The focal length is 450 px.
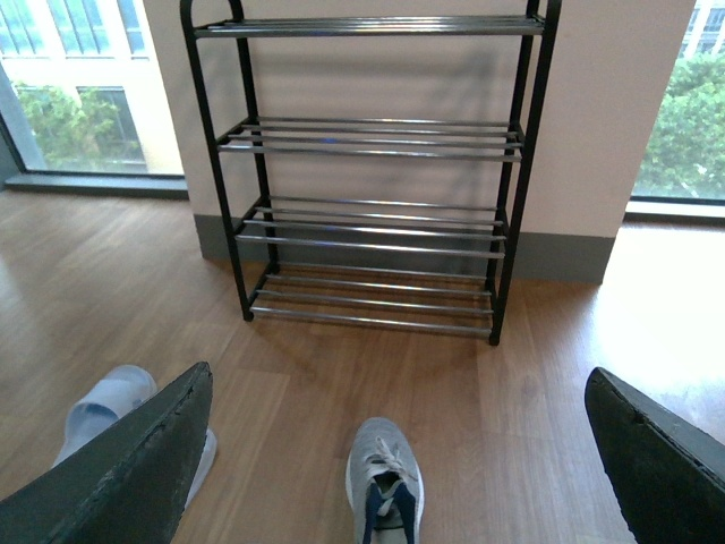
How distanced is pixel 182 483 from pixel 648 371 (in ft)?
2.969

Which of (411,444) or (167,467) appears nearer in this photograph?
(167,467)

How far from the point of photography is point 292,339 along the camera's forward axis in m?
0.884

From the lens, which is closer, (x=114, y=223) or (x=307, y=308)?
(x=307, y=308)

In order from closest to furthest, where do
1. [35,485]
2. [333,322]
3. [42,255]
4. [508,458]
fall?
[35,485] → [508,458] → [333,322] → [42,255]

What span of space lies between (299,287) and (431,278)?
1.019ft

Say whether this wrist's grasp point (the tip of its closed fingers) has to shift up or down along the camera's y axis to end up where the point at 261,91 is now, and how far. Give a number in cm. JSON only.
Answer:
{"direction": "up", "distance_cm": 39.8}

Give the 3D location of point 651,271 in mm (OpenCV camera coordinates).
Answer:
(699, -15, 1083)

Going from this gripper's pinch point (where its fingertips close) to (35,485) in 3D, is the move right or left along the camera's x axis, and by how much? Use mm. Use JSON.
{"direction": "left", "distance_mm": 54}

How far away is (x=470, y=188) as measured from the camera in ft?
3.229

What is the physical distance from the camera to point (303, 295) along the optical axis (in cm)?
95.4

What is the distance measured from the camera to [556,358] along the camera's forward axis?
830mm

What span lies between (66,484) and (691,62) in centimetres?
157.6

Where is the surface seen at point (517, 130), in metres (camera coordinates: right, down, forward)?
(0.281, -0.267, 0.819)

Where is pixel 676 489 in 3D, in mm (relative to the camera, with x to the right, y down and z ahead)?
(52, 35, 73)

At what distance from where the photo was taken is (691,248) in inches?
46.47

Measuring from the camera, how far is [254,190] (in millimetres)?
1076

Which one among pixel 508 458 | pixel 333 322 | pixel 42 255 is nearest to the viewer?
pixel 508 458

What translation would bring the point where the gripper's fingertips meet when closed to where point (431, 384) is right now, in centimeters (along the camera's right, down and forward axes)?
(11.1, 16.4, 68.6)

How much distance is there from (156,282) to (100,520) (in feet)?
3.630

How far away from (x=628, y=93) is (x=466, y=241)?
0.420 m

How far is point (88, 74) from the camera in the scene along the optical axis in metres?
1.573

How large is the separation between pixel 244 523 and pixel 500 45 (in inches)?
33.43

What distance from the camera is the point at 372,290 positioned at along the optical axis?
3.380 ft

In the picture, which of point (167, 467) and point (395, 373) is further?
point (395, 373)

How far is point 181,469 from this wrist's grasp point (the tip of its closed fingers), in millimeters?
47

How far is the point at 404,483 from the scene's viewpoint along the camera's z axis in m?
0.549
